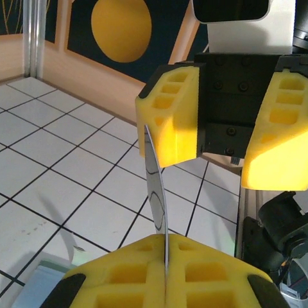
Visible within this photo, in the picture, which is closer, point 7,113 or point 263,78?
point 263,78

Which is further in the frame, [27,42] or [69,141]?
[27,42]

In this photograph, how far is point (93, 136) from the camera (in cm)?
64.1

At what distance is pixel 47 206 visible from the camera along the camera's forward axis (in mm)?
439

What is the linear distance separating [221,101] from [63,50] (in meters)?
0.74

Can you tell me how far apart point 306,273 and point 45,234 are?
0.50m

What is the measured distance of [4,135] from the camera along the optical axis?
544 millimetres

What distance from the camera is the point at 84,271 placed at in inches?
2.59

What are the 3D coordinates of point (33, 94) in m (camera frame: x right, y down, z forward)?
(-0.336, -0.165, 0.709)

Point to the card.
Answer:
[156,186]

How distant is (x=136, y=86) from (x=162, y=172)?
290mm

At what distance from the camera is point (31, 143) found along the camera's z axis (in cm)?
55.0

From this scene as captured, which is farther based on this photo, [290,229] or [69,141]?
[69,141]

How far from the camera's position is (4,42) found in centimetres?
69.7

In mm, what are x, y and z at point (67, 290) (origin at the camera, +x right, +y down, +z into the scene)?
(-20, 31, 58)

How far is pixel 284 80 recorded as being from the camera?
0.394 ft

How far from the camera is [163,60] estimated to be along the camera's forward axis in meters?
0.69

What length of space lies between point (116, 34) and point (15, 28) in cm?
28.5
